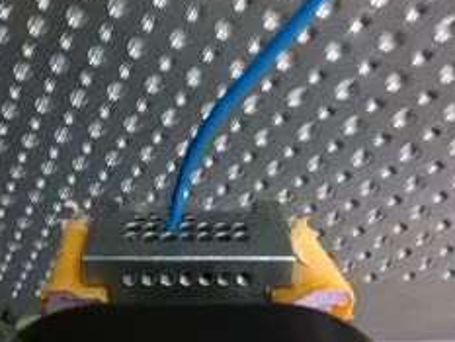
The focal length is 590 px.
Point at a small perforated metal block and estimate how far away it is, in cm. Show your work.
Location: (217, 262)
Edge pixels: (84, 255), (291, 252)
Size in the image = √((291 - 84)² + (255 - 252)²) = 207 px
Real size ≈ 3.9 cm
Depth = focal length · real size / size in the image = 590 · 3.9 / 207 = 11.1 cm
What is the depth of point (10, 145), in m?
0.31
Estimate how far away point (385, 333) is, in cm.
36.0
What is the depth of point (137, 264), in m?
0.11
